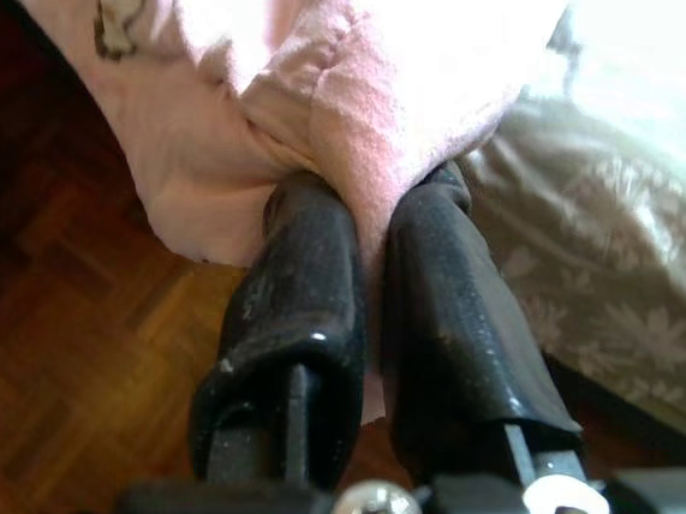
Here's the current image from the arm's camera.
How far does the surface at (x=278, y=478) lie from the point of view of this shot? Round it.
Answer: Maybe 6 centimetres.
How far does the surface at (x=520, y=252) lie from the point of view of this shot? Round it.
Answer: Maybe 42 centimetres.
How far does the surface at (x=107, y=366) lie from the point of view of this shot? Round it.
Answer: Maybe 80 centimetres.
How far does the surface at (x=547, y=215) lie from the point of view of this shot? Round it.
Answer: Maybe 37 centimetres.
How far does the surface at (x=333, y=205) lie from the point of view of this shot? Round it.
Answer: Maybe 7 centimetres.
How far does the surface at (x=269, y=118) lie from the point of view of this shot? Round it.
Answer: Maybe 8 centimetres.
